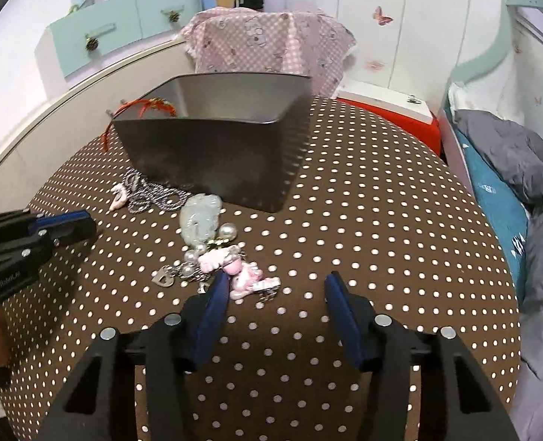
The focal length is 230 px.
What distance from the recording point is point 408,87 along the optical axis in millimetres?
1102

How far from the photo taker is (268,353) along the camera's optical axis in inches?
4.04

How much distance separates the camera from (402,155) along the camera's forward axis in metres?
0.196

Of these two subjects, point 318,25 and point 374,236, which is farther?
point 318,25

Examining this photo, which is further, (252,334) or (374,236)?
(374,236)

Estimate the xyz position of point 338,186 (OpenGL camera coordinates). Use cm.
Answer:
(5.2, 2.6, -17.3)

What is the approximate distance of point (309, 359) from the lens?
100mm

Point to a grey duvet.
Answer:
(531,184)

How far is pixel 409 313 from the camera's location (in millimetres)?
109

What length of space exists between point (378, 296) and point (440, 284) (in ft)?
0.161

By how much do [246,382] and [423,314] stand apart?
106 millimetres

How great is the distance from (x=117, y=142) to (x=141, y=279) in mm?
221

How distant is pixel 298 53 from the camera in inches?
25.89

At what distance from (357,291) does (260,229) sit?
0.073 metres

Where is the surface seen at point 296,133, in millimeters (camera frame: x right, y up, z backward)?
(18, 61, -154)

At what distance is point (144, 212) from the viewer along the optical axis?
166 mm

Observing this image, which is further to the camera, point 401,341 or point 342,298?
point 342,298

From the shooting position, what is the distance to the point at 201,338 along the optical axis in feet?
0.238
